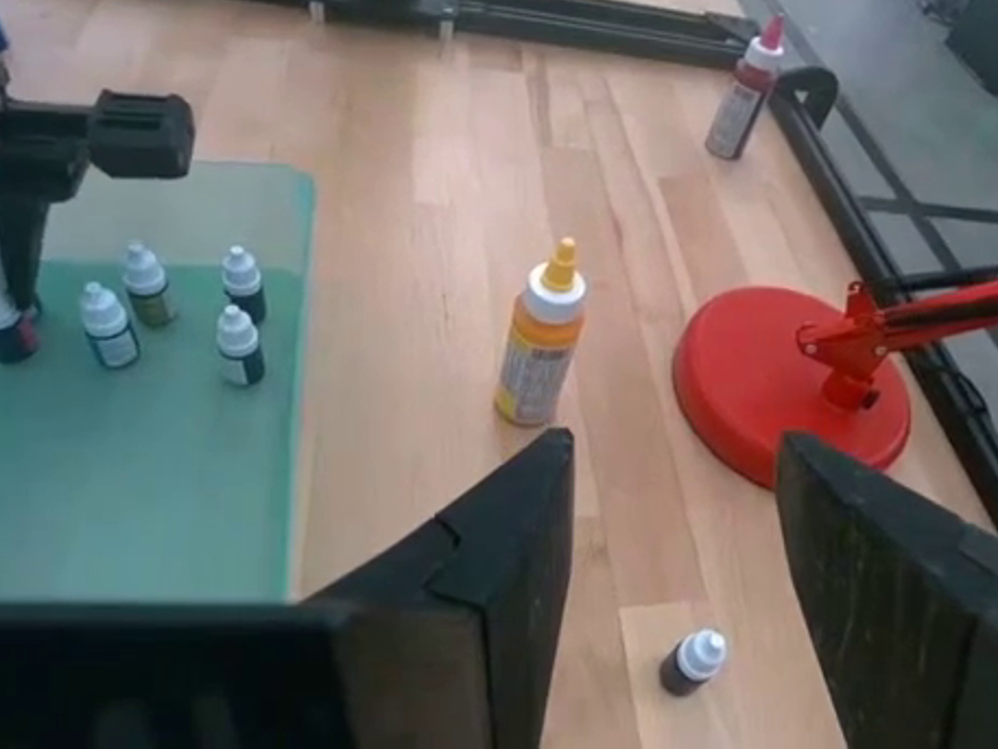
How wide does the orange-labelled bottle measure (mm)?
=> 32
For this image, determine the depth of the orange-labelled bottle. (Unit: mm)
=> 336
